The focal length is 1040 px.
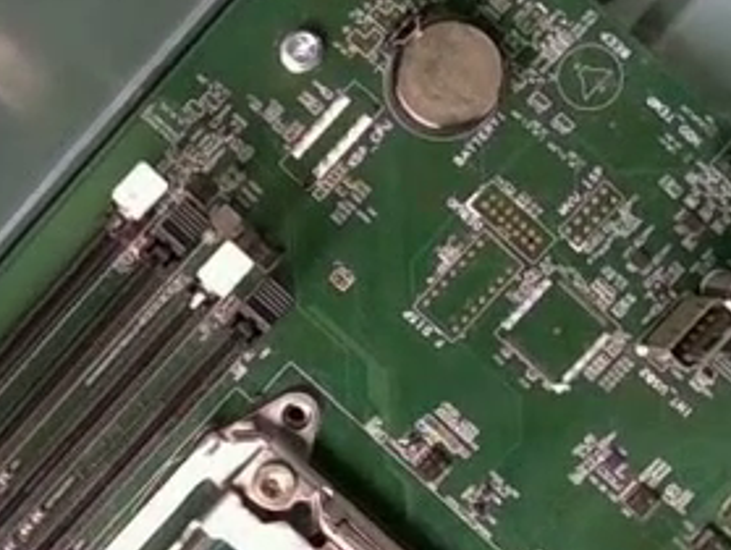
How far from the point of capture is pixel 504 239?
20.5 centimetres

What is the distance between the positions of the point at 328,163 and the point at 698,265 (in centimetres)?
7.3

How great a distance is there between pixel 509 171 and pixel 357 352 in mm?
45

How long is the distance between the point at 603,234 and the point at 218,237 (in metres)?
0.073

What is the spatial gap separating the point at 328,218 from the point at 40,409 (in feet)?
0.220

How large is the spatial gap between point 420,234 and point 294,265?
2.5cm

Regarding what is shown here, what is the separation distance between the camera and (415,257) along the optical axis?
203mm

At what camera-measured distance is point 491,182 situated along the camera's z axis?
205 mm

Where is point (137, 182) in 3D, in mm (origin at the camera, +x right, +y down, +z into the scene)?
(-40, -16, 179)

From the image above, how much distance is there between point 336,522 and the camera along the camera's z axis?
7.73 inches

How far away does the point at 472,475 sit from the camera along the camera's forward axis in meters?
0.205

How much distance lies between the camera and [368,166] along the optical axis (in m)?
0.202

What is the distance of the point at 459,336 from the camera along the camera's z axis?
20.4 centimetres

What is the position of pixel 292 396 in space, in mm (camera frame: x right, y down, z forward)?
(-14, 24, 199)

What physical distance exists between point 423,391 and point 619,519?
0.150ft

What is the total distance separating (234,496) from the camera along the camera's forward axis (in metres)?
0.193

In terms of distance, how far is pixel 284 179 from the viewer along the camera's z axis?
7.90 inches

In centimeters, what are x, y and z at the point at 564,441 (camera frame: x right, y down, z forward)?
(3.8, 3.2, 20.6)
